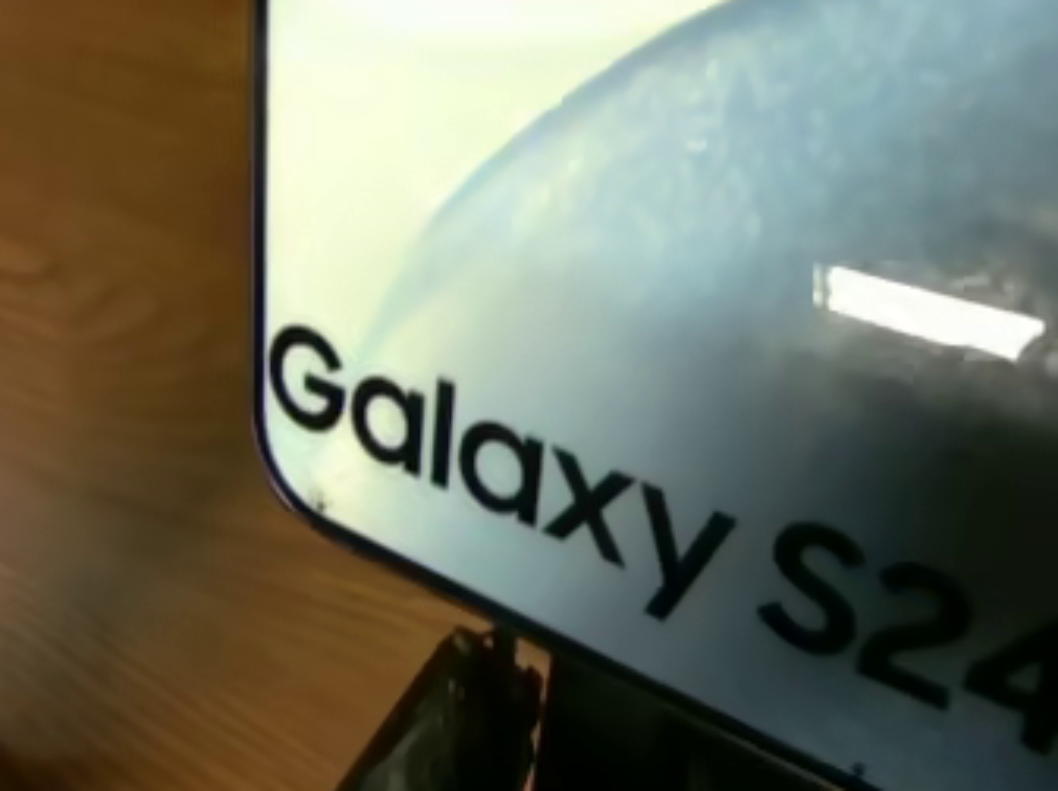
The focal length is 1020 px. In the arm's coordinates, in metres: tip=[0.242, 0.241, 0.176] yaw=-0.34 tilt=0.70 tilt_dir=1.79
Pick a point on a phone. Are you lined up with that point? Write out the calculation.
Phone: at (886, 114)
Spot straight below the gripper: (601, 693)
Gap right in the image ~ 0.033 m
Gap up in the image ~ 0.040 m
Image right, in the arm's axes = (cos(yaw), sin(yaw)) = (cos(-0.34), sin(-0.34)) = (0.943, -0.333)
Image up, in the arm's axes = (-sin(yaw), cos(yaw)) = (0.333, 0.943)
Move = gap right * image right + gap up * image up = 0.033 * (0.943, -0.333) + 0.040 * (0.333, 0.943) = (0.044, 0.027) m
Target = tip + move = (0.242, 0.241) + (0.044, 0.027) = (0.286, 0.268) m
Distance to move = sqrt(0.044**2 + 0.027**2) = 0.052 m
Lined up (within 0.02 m)? 0.052 >= 0.02, so no
